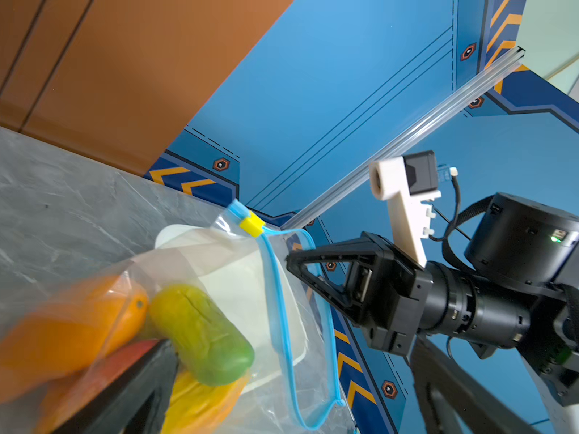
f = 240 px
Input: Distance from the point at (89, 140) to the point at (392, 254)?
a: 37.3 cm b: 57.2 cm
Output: b
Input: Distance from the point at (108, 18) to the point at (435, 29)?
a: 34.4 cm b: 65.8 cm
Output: b
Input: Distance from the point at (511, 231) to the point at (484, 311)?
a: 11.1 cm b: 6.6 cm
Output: b
